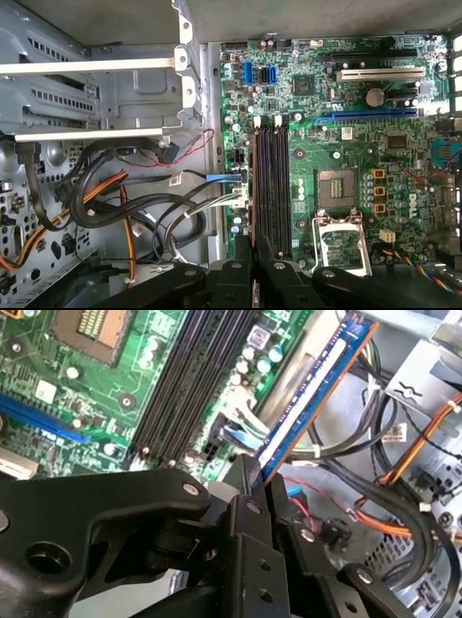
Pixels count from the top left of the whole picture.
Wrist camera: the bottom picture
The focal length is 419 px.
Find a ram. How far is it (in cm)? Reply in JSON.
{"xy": [316, 393], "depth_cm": 14.7}
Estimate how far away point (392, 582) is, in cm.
23.7
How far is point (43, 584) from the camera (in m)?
0.065
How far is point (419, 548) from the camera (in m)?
0.231
